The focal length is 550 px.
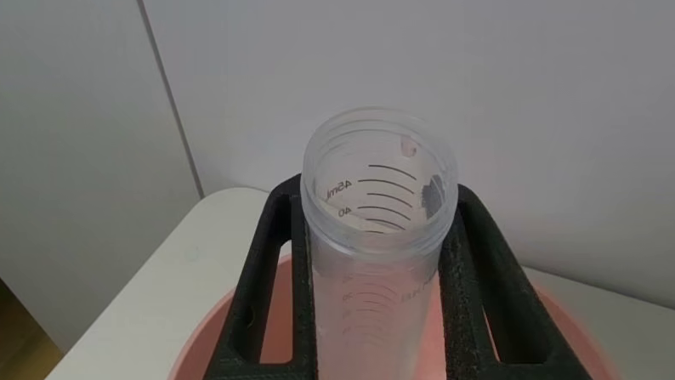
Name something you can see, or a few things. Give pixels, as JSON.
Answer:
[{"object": "clear graduated test tube", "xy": [371, 320]}]

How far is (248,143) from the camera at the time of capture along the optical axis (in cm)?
32.6

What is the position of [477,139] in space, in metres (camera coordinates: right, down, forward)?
(0.066, -0.023, 0.260)

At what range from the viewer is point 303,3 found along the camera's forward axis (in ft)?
0.81

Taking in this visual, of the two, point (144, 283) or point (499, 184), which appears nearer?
point (499, 184)

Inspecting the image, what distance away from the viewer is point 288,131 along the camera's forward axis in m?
0.31

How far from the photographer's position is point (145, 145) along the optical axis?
36.8 centimetres

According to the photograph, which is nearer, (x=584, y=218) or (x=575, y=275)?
(x=584, y=218)

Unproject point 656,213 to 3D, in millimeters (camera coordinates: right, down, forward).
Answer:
(143, 11, 248)

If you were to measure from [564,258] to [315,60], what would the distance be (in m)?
0.16

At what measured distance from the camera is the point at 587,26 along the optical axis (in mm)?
205

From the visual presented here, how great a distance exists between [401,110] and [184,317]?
0.527 feet

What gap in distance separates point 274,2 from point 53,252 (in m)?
0.45

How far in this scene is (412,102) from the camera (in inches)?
10.23

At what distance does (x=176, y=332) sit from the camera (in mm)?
290

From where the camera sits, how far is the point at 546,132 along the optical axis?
0.24m

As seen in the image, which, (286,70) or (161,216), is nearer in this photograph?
(286,70)

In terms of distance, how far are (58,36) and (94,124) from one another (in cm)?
6.8
